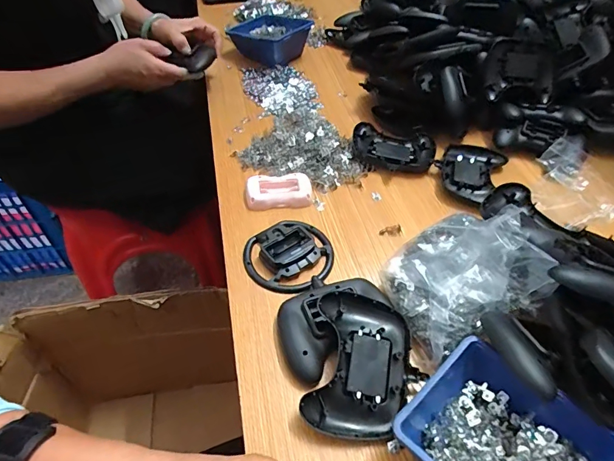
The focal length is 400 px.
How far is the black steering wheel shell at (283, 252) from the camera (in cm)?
46.9
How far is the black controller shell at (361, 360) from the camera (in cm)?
37.0
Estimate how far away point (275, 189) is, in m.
0.526
